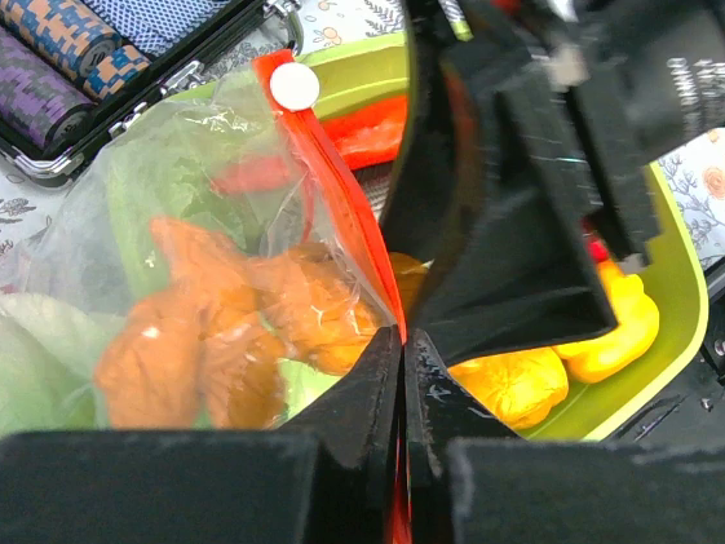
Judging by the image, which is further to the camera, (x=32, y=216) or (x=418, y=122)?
(x=32, y=216)

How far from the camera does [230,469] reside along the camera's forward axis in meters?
0.033

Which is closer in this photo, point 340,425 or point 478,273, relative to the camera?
point 340,425

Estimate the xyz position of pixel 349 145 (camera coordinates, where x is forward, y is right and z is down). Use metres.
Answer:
(0.378, -0.008, -0.086)

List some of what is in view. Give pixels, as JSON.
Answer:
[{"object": "zipper", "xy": [335, 200]}]

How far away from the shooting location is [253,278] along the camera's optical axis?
0.172 m

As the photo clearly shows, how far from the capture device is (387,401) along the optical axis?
0.306 ft

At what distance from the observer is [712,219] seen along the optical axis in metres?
0.517

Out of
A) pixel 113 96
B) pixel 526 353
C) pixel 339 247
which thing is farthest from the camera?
pixel 526 353

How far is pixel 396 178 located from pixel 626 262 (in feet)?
0.280

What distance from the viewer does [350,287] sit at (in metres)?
0.157

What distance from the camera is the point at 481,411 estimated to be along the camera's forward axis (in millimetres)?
88

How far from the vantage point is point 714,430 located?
45.0 cm

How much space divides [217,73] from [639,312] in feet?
1.114

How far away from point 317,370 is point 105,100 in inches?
9.88

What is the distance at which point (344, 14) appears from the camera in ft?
1.449

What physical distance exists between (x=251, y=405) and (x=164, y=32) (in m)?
0.294

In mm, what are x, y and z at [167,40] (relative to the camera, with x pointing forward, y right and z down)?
(364, -124, -148)
